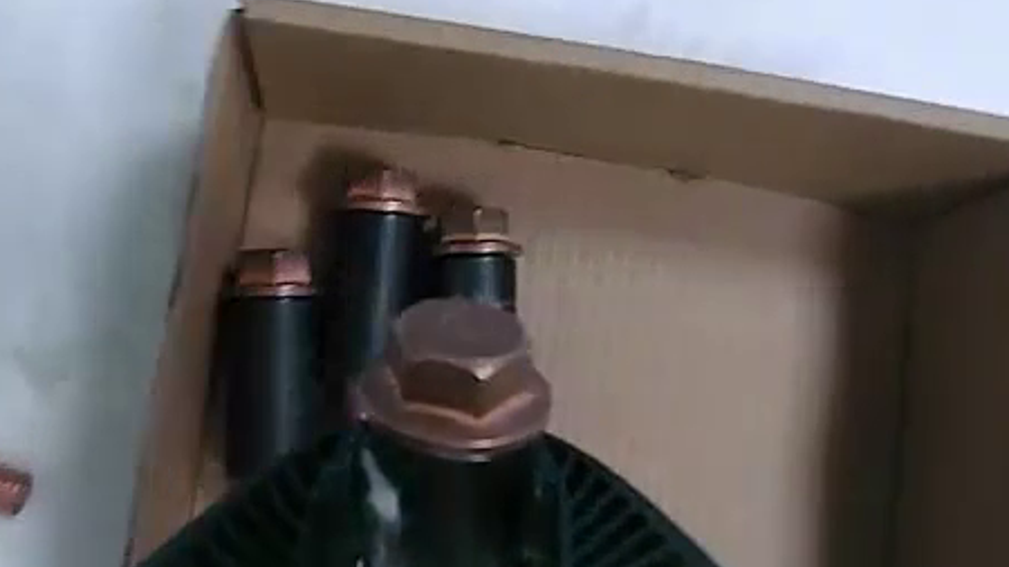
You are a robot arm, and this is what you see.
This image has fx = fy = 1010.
Input: Which direction, right or left, would you tug the cardboard box at 801,296 to get it nearer the middle of the image? Return JSON.
Output: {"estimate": "left"}
Input: Which side of the photo is the cardboard box at 801,296 on, left or right? Return JSON.
Output: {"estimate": "right"}
